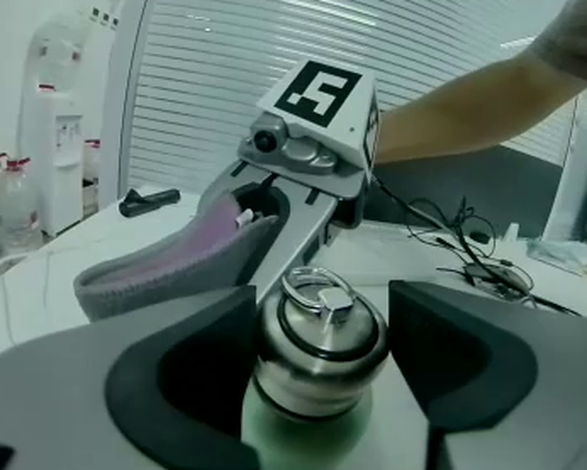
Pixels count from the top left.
[request] Camera-wise, the point at 457,68 or the bottle at pixel 316,350, which is closer?
[reply] bottle at pixel 316,350
[request] How far away from the viewer does the point at 107,119 sit? (in centimetres) Leave out the unit.
[reply] 46
[request] How far away does the point at 117,170 sit from the point where this was shot? (in centimetres) Leave out the unit.
[reply] 52
[request] What's the distance to the point at 275,14 from the camera position? (in centimetres) Leave out the unit.
[reply] 40
[request] Does the point at 267,363 fall at a range of less than 4 centimetres from the camera?
[reply] No.
